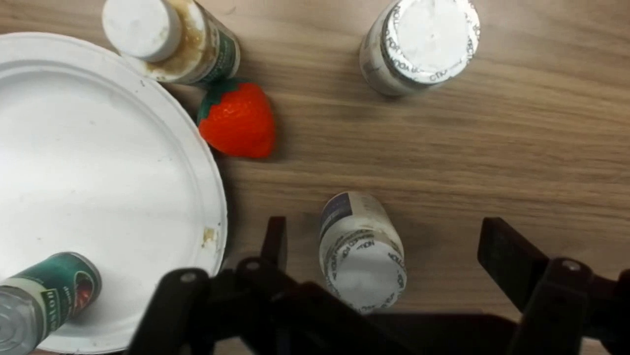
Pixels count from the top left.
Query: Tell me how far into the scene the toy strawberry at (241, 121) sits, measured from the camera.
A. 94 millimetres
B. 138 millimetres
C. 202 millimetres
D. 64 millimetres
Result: C
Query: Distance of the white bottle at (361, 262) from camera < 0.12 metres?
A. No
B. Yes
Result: A
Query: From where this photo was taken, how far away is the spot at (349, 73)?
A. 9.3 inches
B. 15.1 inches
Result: A
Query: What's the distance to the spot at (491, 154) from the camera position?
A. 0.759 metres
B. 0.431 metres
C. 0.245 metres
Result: C
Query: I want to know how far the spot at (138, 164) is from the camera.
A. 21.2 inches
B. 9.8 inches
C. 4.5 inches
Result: B
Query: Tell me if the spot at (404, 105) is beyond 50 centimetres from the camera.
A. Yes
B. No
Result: B
